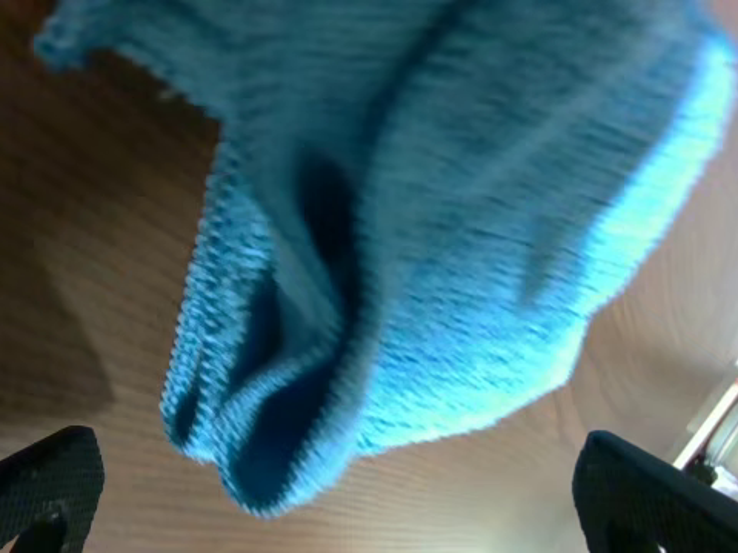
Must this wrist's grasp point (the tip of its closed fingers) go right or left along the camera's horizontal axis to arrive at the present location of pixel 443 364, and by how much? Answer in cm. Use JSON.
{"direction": "right", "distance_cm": 2.5}

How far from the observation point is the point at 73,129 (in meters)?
0.076

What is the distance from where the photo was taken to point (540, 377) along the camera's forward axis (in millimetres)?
139

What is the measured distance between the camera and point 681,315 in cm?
43.4

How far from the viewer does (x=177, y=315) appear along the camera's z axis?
106 millimetres

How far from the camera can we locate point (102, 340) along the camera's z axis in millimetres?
97

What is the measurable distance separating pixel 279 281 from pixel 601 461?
0.065 m

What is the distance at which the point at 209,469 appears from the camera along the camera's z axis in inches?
5.44

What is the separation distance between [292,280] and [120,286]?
3.6cm

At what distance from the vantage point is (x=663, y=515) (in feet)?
0.239

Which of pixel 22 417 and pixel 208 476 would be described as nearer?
pixel 22 417

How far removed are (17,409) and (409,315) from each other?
0.080 m

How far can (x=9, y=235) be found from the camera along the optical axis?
0.253 feet

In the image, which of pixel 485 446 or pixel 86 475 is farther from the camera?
pixel 485 446

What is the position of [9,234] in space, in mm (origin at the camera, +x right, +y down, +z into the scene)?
(-59, -7, 77)

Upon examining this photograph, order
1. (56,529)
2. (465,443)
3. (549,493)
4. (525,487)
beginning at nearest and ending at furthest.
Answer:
(56,529)
(465,443)
(525,487)
(549,493)

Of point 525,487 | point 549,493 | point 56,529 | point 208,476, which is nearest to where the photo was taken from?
point 56,529

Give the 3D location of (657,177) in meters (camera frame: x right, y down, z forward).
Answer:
(0.066, -0.023, 0.118)

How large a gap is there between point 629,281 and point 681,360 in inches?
12.15

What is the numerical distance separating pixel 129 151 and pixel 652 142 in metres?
0.106

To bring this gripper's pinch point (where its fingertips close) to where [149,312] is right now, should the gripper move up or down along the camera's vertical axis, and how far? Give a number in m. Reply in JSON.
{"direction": "up", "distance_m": 0.026}

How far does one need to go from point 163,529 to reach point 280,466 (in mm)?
70

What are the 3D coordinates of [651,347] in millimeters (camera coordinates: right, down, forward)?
(226, 57, 417)

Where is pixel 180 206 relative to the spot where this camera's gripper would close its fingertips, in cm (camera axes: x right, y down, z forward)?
(-2.9, -4.8, 0.0)

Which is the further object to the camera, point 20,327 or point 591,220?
point 591,220

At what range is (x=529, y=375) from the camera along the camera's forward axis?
0.445 ft

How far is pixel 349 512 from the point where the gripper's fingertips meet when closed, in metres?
0.132
